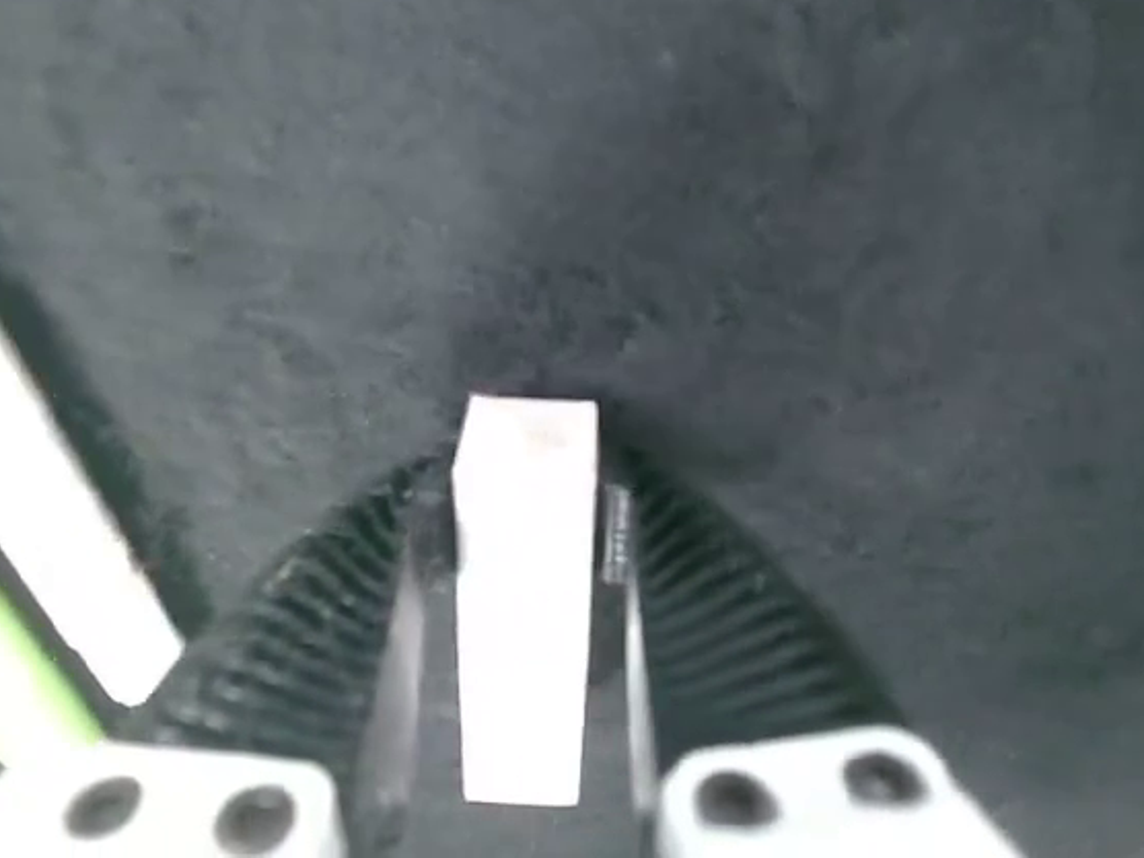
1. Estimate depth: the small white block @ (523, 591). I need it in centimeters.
12.1
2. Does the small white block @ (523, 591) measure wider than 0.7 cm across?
yes
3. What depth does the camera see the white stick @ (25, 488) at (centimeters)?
12.2
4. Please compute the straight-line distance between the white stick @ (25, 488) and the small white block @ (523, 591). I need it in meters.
0.066
